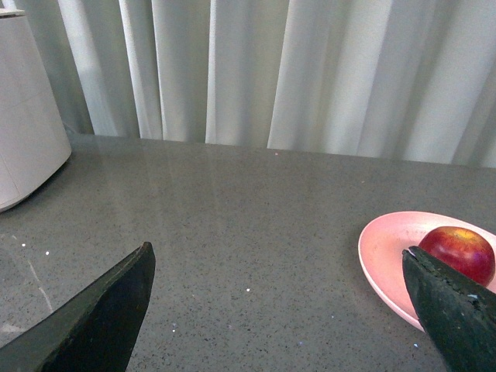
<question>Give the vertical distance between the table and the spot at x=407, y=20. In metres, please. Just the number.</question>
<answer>0.277</answer>
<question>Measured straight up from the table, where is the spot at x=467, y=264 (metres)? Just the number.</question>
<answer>0.055</answer>
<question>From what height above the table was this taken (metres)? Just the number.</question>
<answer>0.306</answer>
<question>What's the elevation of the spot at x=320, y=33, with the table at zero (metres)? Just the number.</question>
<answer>0.251</answer>
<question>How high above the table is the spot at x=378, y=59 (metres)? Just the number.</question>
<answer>0.212</answer>
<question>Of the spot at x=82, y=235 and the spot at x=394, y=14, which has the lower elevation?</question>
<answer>spot at x=82, y=235</answer>
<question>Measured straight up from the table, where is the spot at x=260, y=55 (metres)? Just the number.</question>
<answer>0.208</answer>
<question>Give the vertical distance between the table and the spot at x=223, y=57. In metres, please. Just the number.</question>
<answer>0.206</answer>
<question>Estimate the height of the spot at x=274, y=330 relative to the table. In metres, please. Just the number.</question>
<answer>0.000</answer>
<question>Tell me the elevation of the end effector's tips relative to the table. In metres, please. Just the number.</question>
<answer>0.234</answer>
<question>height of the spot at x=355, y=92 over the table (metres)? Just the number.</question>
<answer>0.147</answer>
